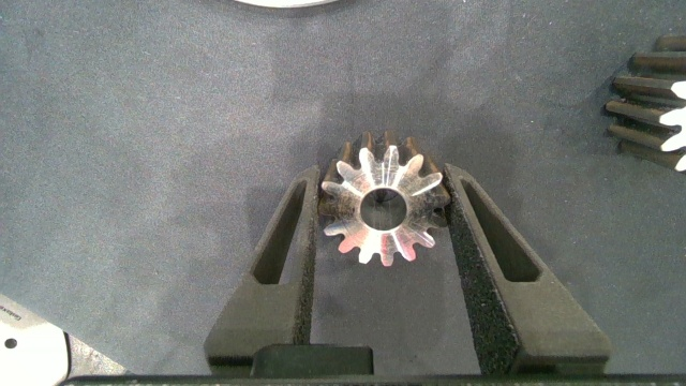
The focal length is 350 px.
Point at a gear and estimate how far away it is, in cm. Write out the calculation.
Pixel: (384, 188)
Edge pixels: (335, 207), (445, 199)
Span in pixels = √((445 − 335)² + (207 − 199)²) = 110 px
Physical span ≈ 3.4 cm
Distance = focal length × physical span / span in pixels = 350 × 3.4 / 110 = 10.8 cm
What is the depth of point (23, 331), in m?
0.245
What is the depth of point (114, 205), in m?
0.146
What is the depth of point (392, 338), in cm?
16.2
